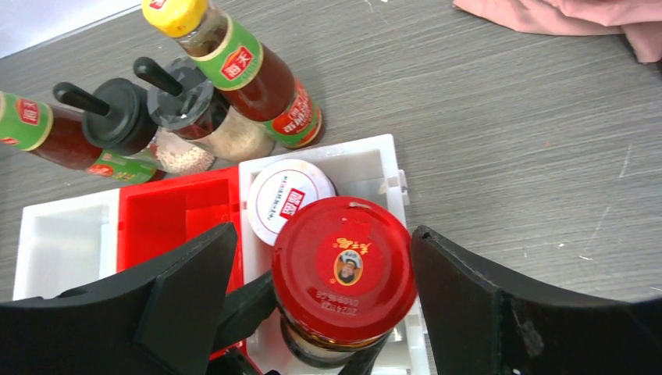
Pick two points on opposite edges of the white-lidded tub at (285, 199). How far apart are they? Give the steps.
True size ≈ 5.9 cm
Opposite edges: (249, 222), (318, 167)
Size in the image = √((318 − 249)² + (222 − 167)²) = 88 px
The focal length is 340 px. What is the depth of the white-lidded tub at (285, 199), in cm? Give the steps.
Depth = focal length × true size ÷ size in the image = 340 × 5.9 ÷ 88 = 22.8 cm
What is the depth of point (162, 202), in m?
0.31
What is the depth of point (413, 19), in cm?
33.1
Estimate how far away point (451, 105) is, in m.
0.30
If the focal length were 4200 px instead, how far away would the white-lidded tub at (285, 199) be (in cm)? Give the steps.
Depth = focal length × true size ÷ size in the image = 4200 × 5.9 ÷ 88 = 281.6 cm
